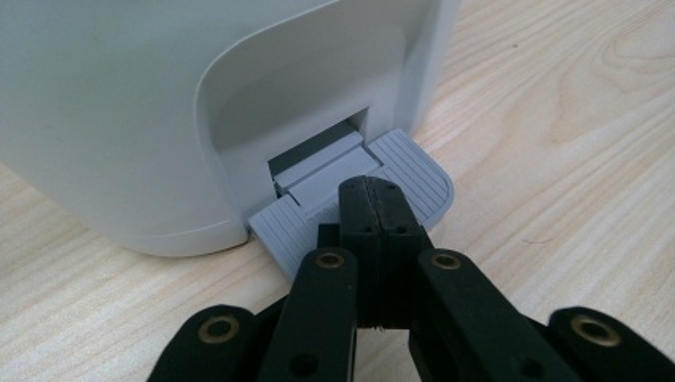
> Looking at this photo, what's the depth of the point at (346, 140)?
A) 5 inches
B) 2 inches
A
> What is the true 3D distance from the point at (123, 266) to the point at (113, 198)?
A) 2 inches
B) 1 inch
A
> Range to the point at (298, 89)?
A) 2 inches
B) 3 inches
B
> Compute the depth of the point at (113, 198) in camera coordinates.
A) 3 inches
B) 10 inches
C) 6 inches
A
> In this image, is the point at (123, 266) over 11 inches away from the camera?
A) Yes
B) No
B
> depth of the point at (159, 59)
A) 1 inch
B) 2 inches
B
